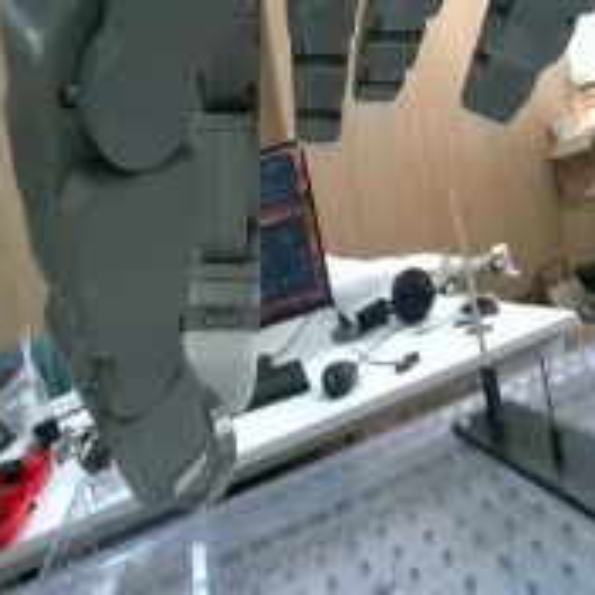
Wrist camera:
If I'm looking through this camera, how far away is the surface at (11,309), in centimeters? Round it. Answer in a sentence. The distance from the camera to the surface at (11,309) is 236 cm.
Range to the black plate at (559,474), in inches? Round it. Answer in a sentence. The black plate at (559,474) appears at a camera distance of 13 in.
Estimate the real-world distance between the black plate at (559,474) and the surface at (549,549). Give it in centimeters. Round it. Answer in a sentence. In the real scene, the black plate at (559,474) and the surface at (549,549) are separated by 7 cm, point to point.
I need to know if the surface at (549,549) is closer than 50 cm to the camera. Yes
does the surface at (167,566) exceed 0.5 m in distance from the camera No
